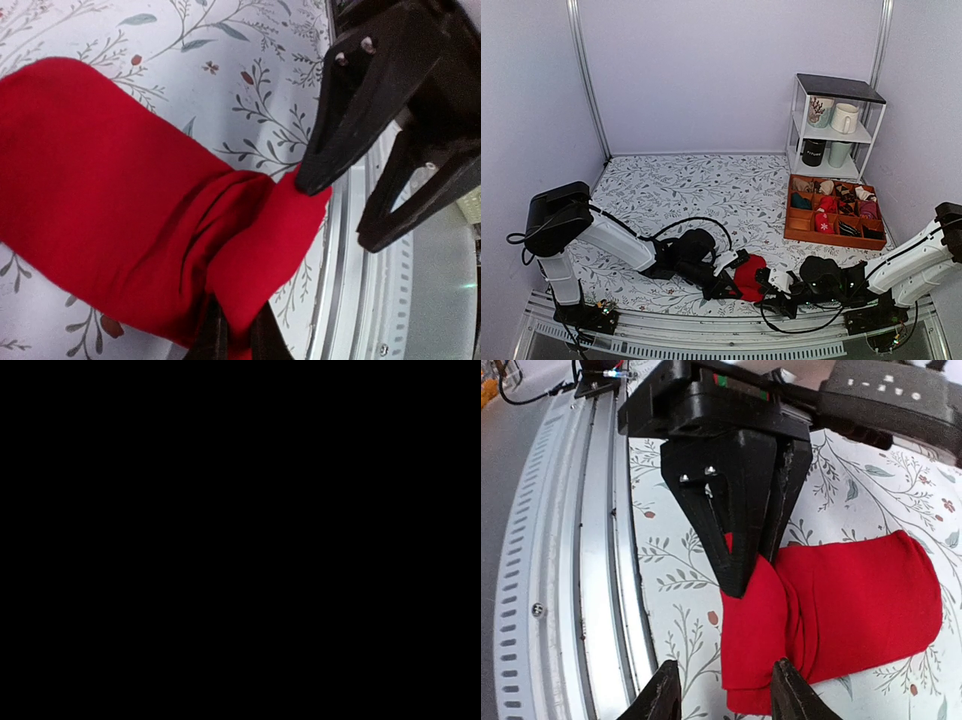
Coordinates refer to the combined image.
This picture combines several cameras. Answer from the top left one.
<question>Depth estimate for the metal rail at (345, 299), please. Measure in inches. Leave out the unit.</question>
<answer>5.5</answer>
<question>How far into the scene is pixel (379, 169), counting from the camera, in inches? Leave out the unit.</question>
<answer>8.2</answer>
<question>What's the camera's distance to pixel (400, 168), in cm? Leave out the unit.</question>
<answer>11.6</answer>
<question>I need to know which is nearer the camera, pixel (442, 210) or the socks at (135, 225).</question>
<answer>socks at (135, 225)</answer>
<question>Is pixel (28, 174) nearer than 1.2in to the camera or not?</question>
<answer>no</answer>
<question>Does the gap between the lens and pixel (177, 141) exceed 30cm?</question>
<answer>no</answer>
